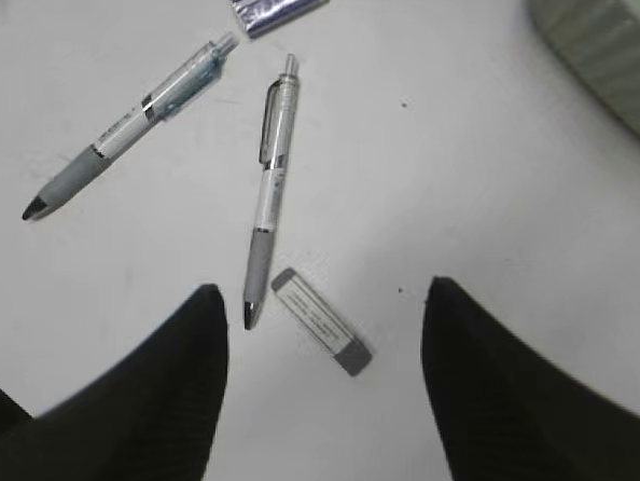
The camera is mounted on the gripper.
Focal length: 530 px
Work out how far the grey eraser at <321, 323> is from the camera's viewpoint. About 0.270 m.
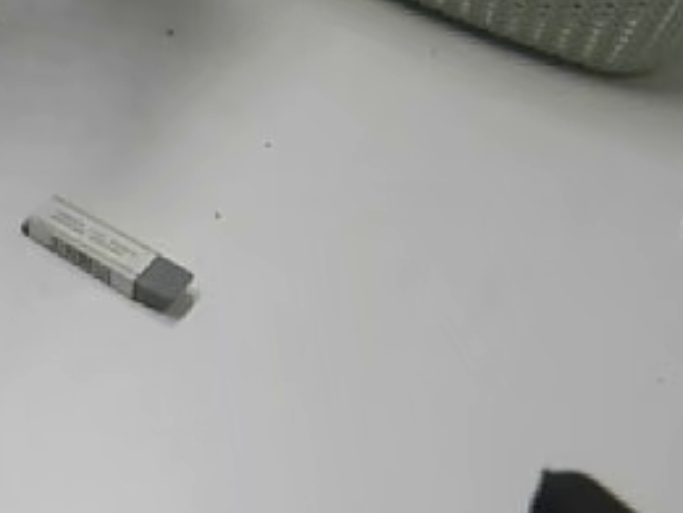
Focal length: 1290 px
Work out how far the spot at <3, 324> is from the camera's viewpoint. About 0.402 m.
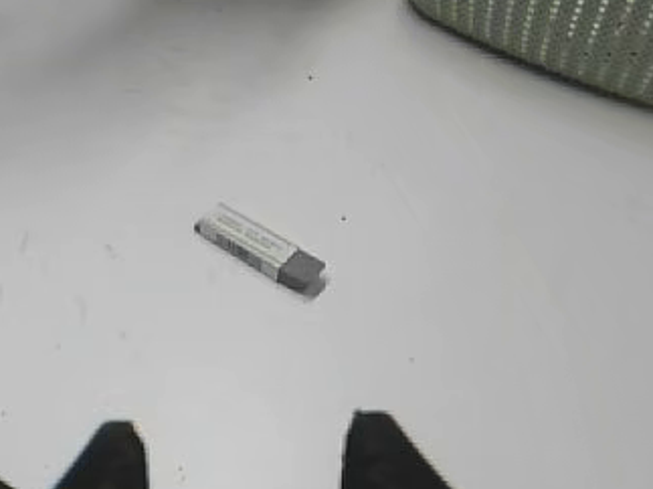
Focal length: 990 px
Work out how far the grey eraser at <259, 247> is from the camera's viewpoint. About 0.429 m.
